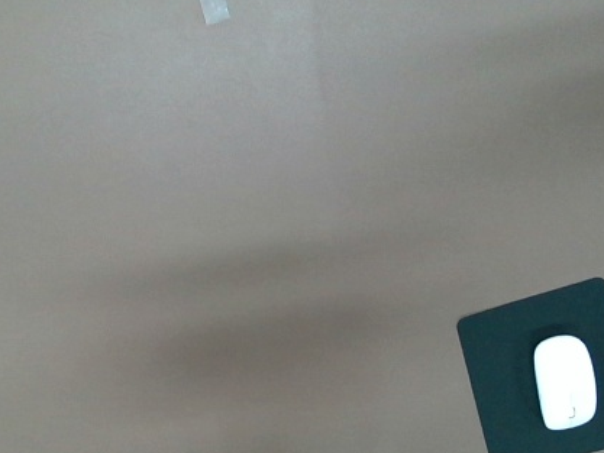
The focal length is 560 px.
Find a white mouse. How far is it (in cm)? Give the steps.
Location: (567, 388)
Endpoints: (538, 386), (594, 377)
Apparent size = sqrt((594 - 538)^2 + (386 - 377)^2) = 57 px
Actual size: about 5.9 cm
Distance = focal length * actual size / apparent size = 560 * 5.9 / 57 = 58.0 cm
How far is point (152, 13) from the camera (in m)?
0.543
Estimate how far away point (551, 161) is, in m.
0.562
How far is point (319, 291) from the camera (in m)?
0.602
